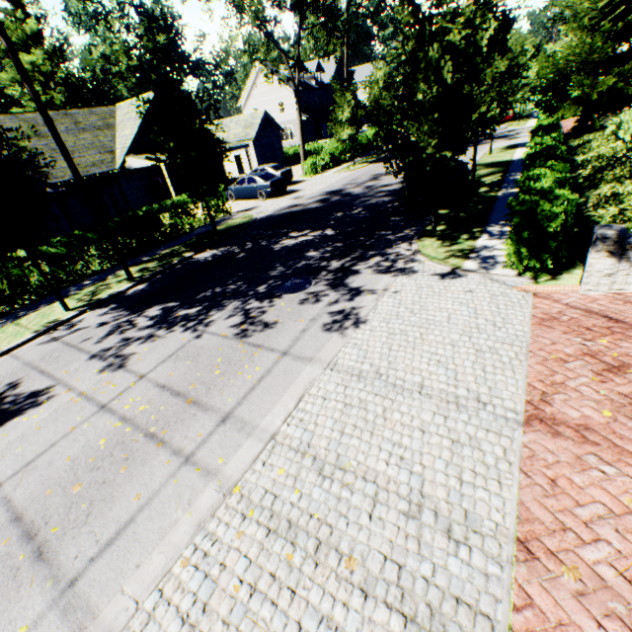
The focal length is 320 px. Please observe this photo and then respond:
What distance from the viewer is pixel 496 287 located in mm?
7547

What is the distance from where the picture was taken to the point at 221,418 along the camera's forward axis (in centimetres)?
555

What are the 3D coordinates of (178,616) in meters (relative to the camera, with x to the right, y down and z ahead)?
(-1.44, 3.14, 3.30)

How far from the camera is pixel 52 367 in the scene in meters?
7.96

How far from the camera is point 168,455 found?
5.06m

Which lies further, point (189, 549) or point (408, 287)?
point (408, 287)

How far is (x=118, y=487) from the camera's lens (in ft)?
15.5

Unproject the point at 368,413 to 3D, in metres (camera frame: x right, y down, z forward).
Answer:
(0.84, 1.55, 5.03)

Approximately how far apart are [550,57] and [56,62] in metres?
57.9

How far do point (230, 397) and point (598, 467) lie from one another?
5.44 metres

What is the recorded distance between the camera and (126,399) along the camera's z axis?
6422mm

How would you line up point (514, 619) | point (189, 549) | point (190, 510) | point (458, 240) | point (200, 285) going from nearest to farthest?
point (514, 619)
point (189, 549)
point (190, 510)
point (458, 240)
point (200, 285)

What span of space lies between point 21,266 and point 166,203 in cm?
697

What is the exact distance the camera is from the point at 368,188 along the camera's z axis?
63.7 feet

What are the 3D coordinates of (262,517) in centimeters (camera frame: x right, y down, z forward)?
(-68, 255, 399)

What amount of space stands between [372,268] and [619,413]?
6532 mm

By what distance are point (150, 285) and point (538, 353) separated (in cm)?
1188

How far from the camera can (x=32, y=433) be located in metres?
6.07

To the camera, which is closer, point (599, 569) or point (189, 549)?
point (599, 569)

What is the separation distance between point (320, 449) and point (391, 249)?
25.5 feet

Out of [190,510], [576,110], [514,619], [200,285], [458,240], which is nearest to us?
[514,619]

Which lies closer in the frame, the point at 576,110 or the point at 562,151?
the point at 562,151

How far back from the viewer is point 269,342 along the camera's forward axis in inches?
287
